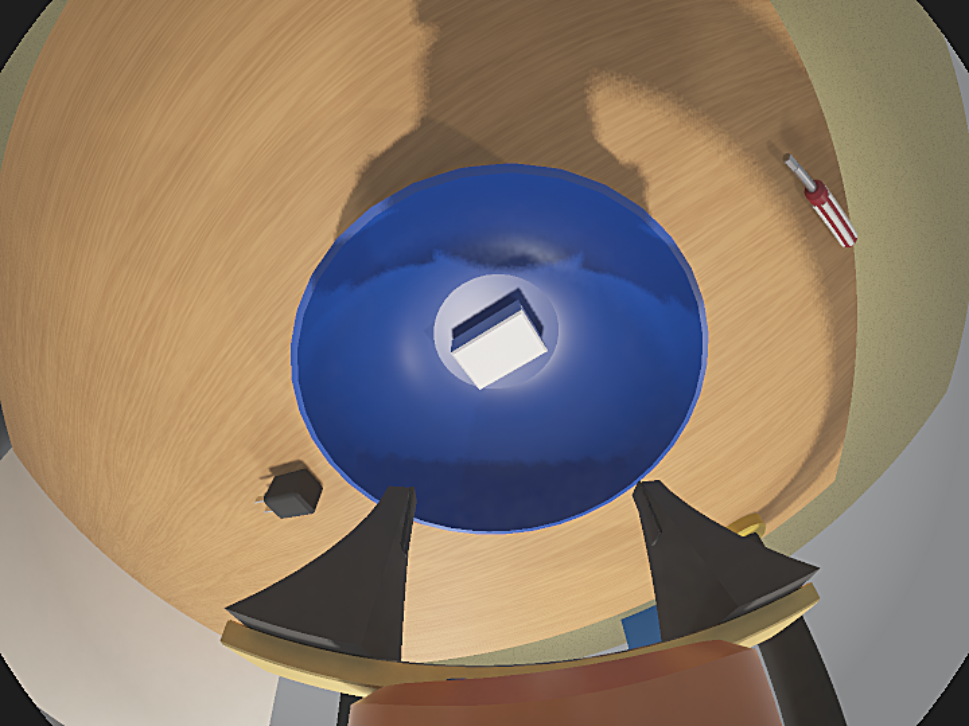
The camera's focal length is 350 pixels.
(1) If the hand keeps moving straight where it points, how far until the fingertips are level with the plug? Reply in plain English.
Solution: Looking down the gripper's axis, the fingertips are behind the plug by 83 millimetres.
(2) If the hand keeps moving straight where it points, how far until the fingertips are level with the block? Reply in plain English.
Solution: Looking down the gripper's axis, the fingertips are behind the block by 94 millimetres.
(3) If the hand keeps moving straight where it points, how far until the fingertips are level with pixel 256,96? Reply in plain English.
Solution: Looking down the gripper's axis, the fingertips are behind pixel 256,96 by 111 millimetres.
